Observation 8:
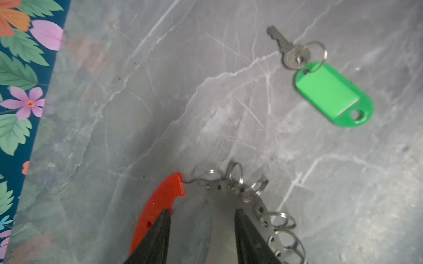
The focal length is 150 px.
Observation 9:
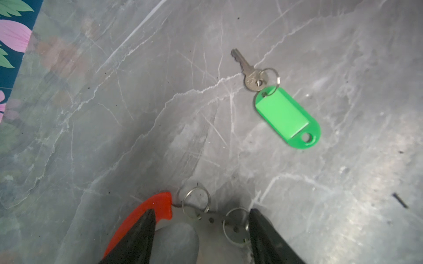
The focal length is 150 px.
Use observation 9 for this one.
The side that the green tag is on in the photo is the right.
